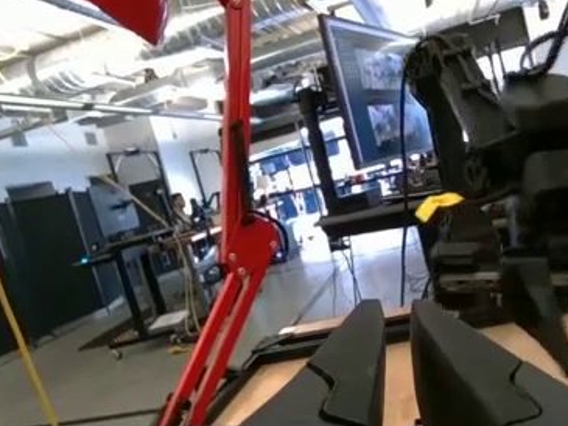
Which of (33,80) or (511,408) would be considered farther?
(33,80)

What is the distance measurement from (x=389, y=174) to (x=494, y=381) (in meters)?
1.413

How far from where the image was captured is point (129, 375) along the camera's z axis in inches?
145.50

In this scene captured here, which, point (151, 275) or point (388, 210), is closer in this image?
point (388, 210)

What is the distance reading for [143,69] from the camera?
536.3cm

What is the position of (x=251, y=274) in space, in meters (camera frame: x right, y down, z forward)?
(-0.025, 0.050, 0.413)

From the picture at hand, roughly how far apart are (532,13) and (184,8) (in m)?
3.445

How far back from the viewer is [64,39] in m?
5.239

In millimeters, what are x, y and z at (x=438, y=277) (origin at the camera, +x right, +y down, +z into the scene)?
(116, 49, 368)

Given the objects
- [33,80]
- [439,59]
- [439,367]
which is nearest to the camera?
[439,367]

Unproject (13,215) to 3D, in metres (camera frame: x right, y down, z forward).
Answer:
(-2.609, 0.029, 5.226)

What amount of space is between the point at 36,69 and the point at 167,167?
1.500m

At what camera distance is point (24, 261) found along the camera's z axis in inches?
205.26

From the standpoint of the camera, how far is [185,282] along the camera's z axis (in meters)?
4.762

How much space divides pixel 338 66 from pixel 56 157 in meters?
5.026

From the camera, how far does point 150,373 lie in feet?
11.838

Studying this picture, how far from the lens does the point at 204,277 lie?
489.9 cm

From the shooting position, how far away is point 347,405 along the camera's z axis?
6.1cm

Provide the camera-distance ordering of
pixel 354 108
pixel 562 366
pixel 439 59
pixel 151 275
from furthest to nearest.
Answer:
1. pixel 151 275
2. pixel 354 108
3. pixel 439 59
4. pixel 562 366

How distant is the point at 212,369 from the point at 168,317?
4.464 metres

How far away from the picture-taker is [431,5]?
495.0 cm

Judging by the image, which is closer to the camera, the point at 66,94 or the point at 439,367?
the point at 439,367

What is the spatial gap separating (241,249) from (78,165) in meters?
5.757
